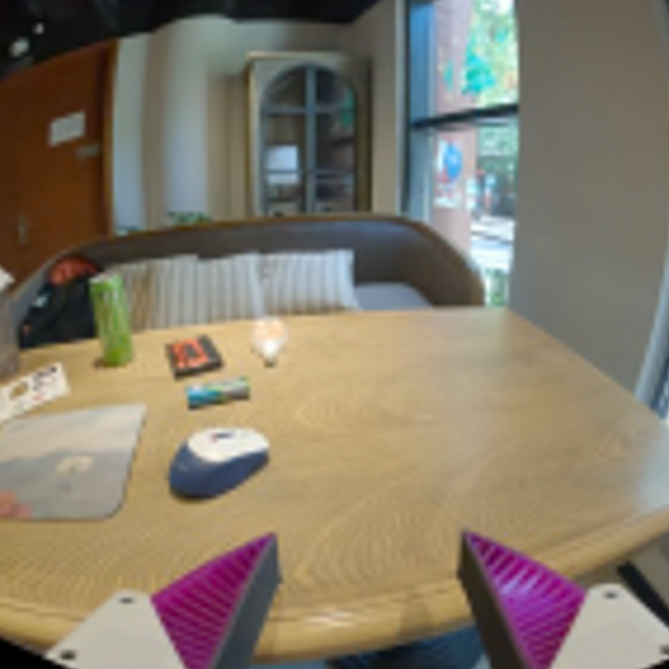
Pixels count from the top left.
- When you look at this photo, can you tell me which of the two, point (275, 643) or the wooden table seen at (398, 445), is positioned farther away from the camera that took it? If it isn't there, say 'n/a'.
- the wooden table seen at (398, 445)
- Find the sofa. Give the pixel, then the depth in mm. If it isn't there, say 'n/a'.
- (398, 252), 1723 mm
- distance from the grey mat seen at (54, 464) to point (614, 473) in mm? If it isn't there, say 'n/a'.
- 651 mm
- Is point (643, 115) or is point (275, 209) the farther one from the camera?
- point (275, 209)
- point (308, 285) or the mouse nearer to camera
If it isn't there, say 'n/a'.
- the mouse
